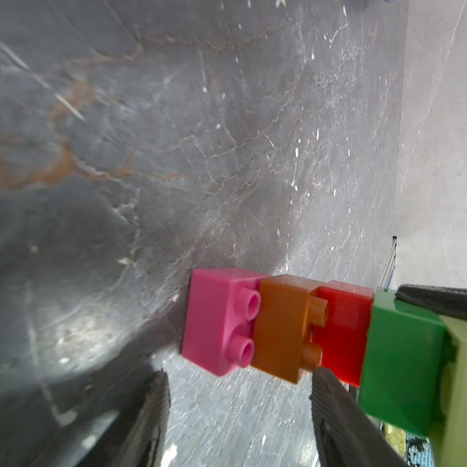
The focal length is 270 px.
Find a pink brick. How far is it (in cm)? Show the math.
Location: (225, 301)
Edge pixels: (187, 313), (252, 326)
Size in pixels = √((252 − 187)² + (326 − 313)²) = 66 px
Actual size ≈ 2.4 cm
Distance = focal length × actual size ÷ size in pixels = 270 × 2.4 ÷ 66 = 9.8 cm
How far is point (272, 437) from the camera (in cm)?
18.3
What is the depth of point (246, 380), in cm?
14.7
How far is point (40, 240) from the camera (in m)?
0.063
